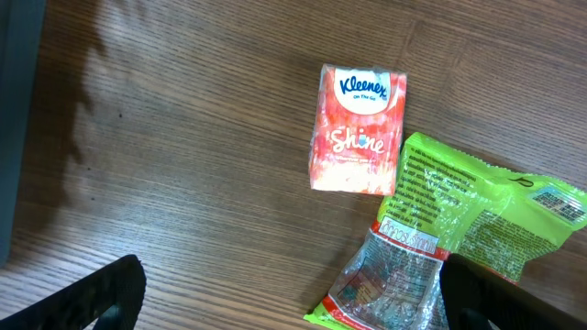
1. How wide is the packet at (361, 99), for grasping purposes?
approximately 5.1 cm
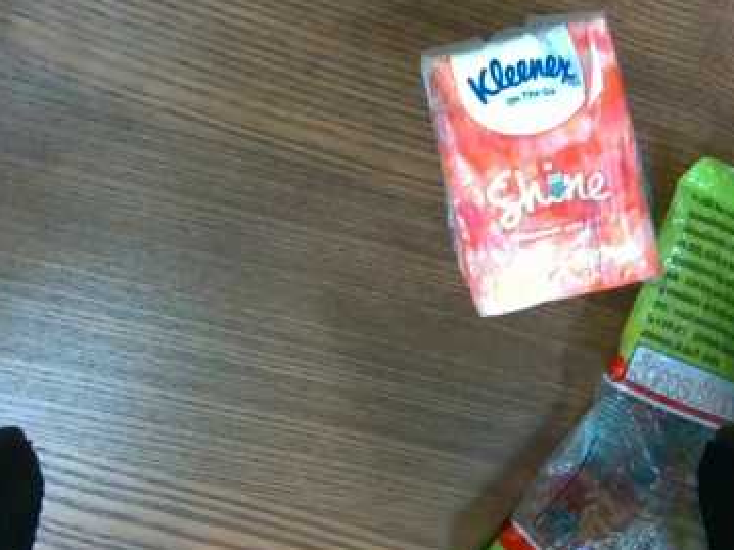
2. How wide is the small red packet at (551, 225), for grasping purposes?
approximately 5.0 cm
